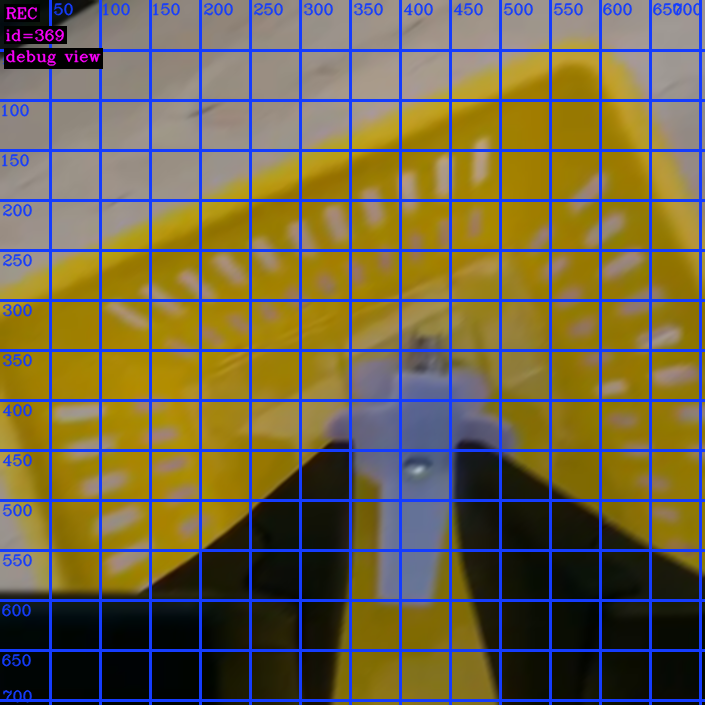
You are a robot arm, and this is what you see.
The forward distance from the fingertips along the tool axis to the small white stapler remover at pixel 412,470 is 7 mm.
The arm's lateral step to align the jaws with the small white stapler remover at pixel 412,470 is 3 mm right.
